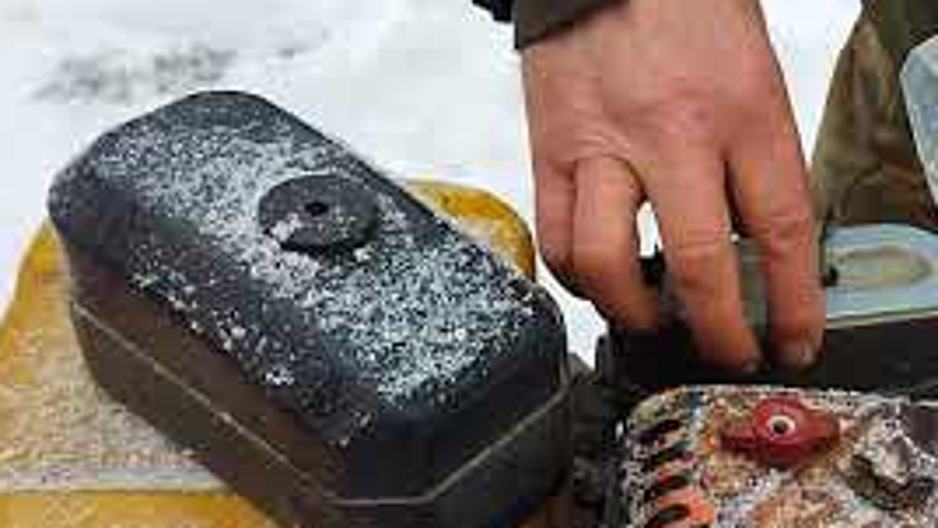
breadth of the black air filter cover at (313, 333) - 11.2 centimetres
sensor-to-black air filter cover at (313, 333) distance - 75.5 centimetres
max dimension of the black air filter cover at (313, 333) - 19.0 centimetres
